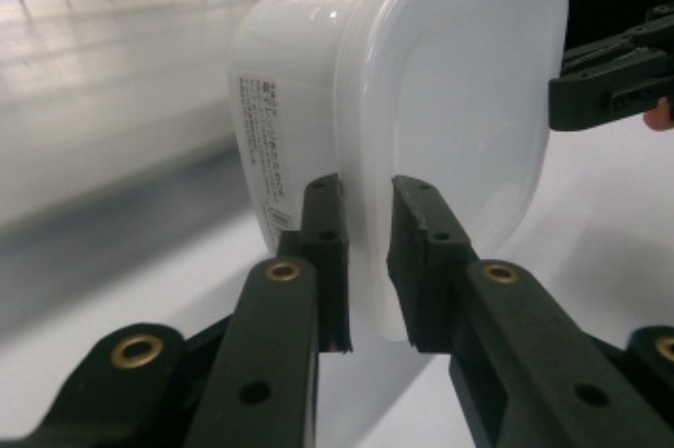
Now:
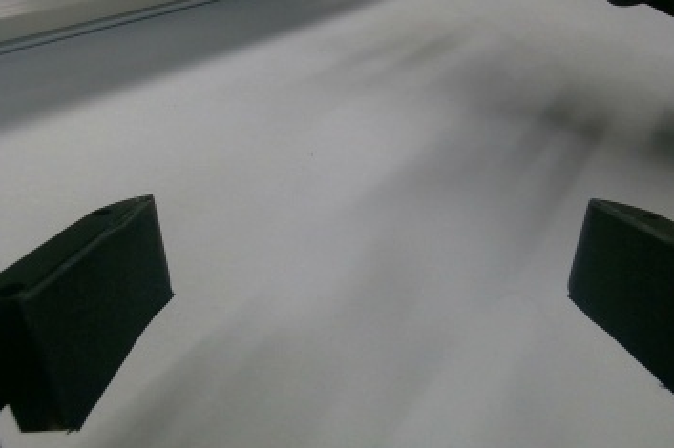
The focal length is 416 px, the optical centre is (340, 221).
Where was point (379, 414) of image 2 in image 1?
out of view
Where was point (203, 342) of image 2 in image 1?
out of view
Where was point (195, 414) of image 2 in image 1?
out of view
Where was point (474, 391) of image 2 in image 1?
out of view
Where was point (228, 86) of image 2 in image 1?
[257, 255]
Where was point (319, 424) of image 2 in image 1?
out of view
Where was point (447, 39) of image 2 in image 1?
hidden
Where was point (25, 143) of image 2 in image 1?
[68, 337]
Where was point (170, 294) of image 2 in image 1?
on the gripper
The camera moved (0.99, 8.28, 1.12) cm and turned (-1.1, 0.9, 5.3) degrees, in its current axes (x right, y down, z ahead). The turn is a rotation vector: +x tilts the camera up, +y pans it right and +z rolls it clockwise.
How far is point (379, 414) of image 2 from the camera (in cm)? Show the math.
In image 1: out of view, so can't triangulate
Depth ≈ 12.4 cm
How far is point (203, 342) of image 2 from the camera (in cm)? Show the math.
In image 1: out of view, so can't triangulate
Depth ≈ 12.5 cm
